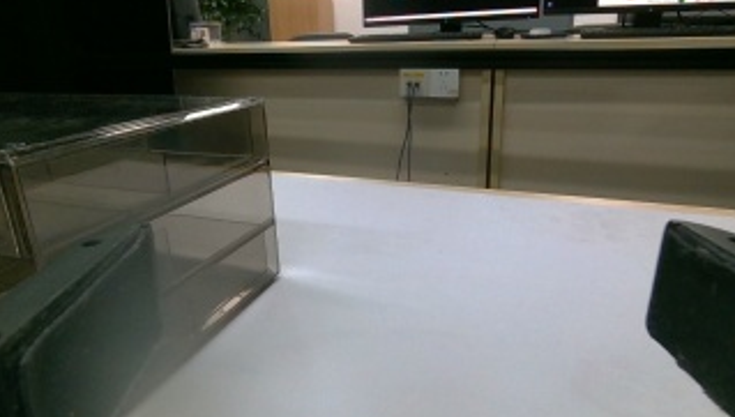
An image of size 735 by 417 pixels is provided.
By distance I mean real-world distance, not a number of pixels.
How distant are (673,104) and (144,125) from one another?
4.403ft

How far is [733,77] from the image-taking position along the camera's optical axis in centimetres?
119.6

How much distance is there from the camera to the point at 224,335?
0.323 m

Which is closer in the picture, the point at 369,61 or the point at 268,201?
the point at 268,201

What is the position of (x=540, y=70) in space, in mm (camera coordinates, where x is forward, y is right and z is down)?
(1335, 459, -368)

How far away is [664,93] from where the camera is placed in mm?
1253

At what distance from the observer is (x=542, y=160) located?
4.611 ft

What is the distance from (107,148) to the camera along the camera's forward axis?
24.9 cm

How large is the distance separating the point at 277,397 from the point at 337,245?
19.3 cm

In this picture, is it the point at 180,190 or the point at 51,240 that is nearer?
the point at 51,240

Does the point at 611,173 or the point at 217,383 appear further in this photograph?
the point at 611,173

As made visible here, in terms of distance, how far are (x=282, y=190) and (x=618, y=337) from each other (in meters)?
0.399

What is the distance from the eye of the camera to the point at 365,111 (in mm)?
1552

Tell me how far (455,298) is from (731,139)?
1.228 meters

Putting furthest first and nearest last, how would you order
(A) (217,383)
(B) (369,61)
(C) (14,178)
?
(B) (369,61) > (A) (217,383) > (C) (14,178)

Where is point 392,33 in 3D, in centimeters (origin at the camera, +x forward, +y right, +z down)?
(161.6, 8.2, -56.7)

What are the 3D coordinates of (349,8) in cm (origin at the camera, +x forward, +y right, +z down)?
(249.4, -9.3, -100.5)

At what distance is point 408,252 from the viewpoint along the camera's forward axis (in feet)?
1.420

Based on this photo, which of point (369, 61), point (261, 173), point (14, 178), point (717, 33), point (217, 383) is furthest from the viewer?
point (369, 61)

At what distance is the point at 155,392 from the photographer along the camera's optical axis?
273 mm

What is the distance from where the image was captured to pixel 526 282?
1.253 feet

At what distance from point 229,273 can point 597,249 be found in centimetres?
30.9

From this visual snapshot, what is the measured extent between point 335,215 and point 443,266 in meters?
0.148
